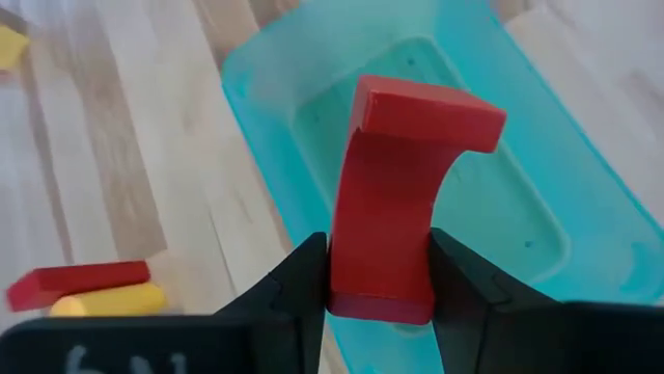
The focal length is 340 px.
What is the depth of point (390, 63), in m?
0.22
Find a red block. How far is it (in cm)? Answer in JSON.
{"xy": [418, 123], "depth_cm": 7.4}
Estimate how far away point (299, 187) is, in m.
0.20
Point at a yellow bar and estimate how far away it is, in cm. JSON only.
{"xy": [139, 299], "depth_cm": 22.3}
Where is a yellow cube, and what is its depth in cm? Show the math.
Position in the image: (15, 41)
Edge pixels: (14, 31), (14, 67)
Size in the image = 67 − 31 = 36 px
True size ≈ 3.5 cm
Distance = focal length × true size ÷ size in the image = 340 × 3.5 ÷ 36 = 33.1 cm
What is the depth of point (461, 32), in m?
0.21
